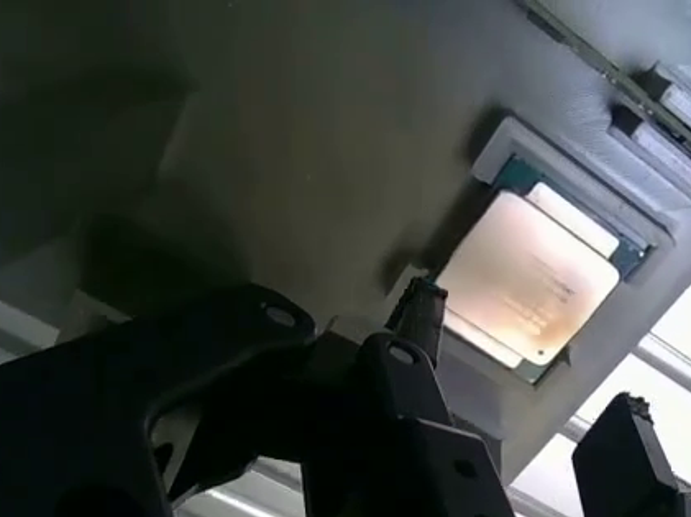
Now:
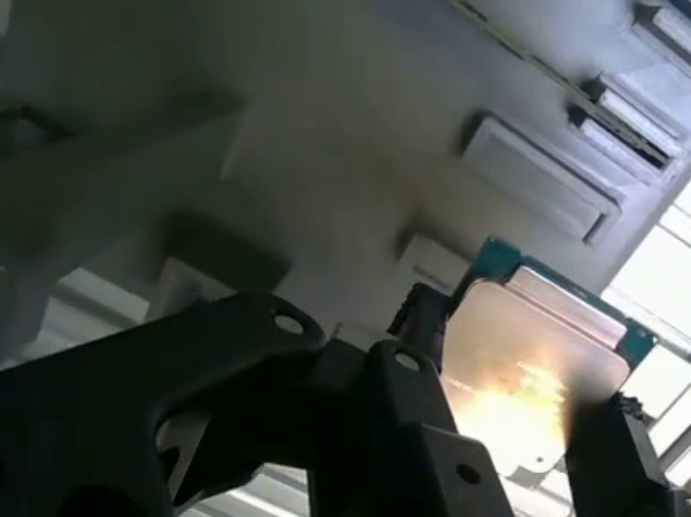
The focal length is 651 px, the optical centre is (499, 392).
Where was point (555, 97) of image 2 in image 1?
[597, 93]
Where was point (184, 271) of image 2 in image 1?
[97, 306]
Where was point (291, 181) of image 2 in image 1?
[249, 188]
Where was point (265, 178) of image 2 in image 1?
[215, 182]
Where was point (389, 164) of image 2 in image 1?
[377, 171]
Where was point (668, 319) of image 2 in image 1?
out of view
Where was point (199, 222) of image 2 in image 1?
[131, 235]
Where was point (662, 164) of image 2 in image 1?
out of view
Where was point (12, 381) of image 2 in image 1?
on the gripper
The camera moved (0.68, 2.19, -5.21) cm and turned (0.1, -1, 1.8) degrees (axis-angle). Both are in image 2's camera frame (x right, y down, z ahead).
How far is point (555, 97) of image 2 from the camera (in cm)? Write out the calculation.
In image 1: (597, 93)
Lens distortion: small
Without the rotation = (597, 93) rotated by (-0.1, 1, -1.8) degrees = (599, 90)
Parallax in x = 599 - 555 = 44 px
Pixels from centre = 599 - 499 = 100 px
Depth = (focal length * move right - pixels from centre * move ahead) / parallax = (651 * 0.68 - 100 * (-5.21)) / 44 = (442.68 - (-521)) / 44 = 963.68 / 44 = 21.9 cm
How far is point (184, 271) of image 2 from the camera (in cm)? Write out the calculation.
In image 1: (97, 306)
Lens distortion: small
Without the rotation = (97, 306) rotated by (-0.1, 1, -1.8) degrees = (110, 320)
Parallax in x = 110 - 184 = -74 px
Pixels from centre = 110 - 499 = -389 px
Depth = (focal length * move right - pixels from centre * move ahead) / parallax = (651 * 0.68 - (-389) * (-5.21)) / (-74) = (442.68 - 2026.69) / (-74) = -1584.01 / (-74) = 21.4 cm
